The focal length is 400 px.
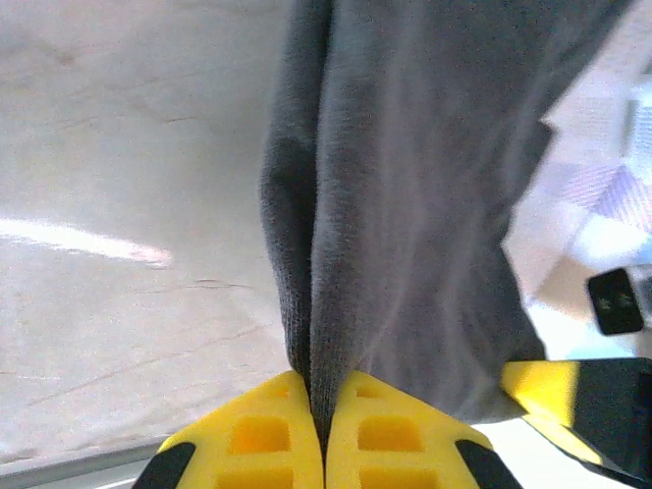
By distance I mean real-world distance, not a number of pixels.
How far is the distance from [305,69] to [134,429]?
0.18m

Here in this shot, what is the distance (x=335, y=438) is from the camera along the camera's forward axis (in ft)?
0.21

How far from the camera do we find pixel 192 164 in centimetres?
14.7

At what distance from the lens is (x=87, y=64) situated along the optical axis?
0.365ft

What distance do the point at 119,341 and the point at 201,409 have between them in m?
0.08

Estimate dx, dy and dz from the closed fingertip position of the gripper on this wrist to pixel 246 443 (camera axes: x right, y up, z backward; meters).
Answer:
(-0.014, 0.000, 0.022)

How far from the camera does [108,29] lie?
0.11 m

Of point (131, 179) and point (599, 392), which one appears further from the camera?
point (599, 392)

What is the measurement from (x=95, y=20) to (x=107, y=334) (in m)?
0.11

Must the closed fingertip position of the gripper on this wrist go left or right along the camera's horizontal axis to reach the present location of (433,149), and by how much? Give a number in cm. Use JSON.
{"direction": "right", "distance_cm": 6.4}

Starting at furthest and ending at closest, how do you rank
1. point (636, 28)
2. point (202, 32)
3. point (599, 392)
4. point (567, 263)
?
point (567, 263)
point (636, 28)
point (599, 392)
point (202, 32)

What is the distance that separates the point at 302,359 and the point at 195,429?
0.094 feet

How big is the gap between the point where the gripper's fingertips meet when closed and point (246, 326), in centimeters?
12.6

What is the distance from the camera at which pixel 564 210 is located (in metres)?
0.51

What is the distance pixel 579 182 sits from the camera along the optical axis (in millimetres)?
491

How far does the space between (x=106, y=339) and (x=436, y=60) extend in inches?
7.88

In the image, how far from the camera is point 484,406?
0.25 meters

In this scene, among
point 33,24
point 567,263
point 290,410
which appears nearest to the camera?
point 290,410

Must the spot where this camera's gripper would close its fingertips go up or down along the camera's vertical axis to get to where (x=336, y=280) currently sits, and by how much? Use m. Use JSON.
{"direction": "up", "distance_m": 0.027}

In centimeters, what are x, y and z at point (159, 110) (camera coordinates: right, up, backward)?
(-5.3, 4.4, -13.0)

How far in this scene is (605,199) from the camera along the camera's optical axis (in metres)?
0.64

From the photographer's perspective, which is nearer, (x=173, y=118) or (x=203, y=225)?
(x=173, y=118)

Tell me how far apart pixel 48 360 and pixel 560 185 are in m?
0.49

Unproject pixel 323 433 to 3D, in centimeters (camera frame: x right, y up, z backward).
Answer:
(0.1, -3.1, -6.7)

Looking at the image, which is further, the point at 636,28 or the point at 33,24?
the point at 636,28

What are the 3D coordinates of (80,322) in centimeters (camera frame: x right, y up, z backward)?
(-9.0, -2.9, -14.9)

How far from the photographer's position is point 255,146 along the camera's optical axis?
0.527 feet
